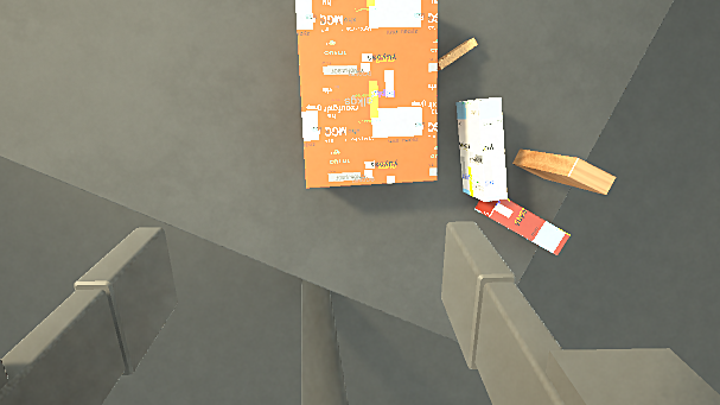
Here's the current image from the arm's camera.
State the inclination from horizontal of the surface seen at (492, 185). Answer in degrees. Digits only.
0
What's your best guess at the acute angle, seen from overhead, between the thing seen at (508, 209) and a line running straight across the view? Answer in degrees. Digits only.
30
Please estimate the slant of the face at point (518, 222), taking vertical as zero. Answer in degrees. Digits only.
90
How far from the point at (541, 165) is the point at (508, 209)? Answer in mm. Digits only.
65
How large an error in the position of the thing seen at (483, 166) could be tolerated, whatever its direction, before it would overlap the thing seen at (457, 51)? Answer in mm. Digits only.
48
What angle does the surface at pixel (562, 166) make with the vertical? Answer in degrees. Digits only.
0
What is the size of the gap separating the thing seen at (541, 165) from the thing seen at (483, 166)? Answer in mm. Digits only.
43
